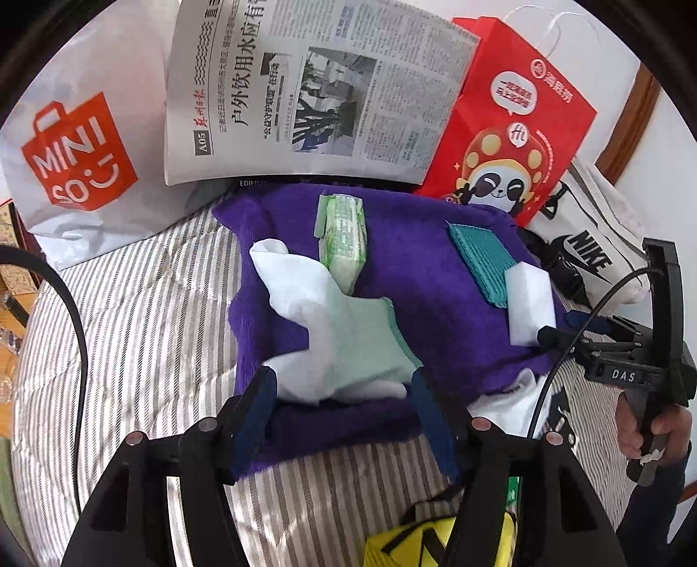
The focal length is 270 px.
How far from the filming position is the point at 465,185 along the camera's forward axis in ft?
0.93

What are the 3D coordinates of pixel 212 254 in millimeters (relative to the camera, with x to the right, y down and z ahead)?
(-116, -42, 213)

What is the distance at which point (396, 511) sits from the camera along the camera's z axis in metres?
0.13

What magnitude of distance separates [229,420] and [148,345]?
13.1cm

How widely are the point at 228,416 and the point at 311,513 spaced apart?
3.98 inches

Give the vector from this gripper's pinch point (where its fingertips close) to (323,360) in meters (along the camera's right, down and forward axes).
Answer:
(-0.010, -0.006, 0.002)

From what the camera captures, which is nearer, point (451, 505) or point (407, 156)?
point (451, 505)

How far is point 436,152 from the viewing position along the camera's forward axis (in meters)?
0.25

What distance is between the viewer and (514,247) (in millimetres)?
301

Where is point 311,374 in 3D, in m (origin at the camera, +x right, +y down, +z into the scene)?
(-0.016, 0.035, 0.127)

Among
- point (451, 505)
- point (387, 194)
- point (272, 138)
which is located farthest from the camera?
point (387, 194)

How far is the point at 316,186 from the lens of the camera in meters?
0.24

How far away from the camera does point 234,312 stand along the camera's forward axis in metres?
0.16

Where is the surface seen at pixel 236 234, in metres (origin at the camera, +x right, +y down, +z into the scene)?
(-0.094, -0.059, 0.216)

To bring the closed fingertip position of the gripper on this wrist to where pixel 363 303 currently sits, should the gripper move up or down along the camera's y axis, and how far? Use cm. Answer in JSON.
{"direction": "up", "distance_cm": 3.4}

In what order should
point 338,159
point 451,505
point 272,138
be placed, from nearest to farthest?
point 451,505
point 272,138
point 338,159

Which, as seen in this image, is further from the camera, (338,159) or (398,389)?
(338,159)

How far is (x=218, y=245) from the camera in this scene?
0.721 ft

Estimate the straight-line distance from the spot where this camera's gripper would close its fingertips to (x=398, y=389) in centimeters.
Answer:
3.5

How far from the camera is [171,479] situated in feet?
0.37

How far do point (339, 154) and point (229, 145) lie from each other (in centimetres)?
10.7

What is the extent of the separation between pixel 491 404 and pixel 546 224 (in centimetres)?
35.2

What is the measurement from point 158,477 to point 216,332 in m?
0.13

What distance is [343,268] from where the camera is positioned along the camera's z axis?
0.17 meters

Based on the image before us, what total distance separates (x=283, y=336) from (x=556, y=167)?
0.42m

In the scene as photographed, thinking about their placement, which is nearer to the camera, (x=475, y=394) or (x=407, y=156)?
(x=475, y=394)

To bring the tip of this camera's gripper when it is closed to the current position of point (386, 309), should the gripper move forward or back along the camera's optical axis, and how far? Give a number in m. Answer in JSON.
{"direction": "forward", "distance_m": 0.055}
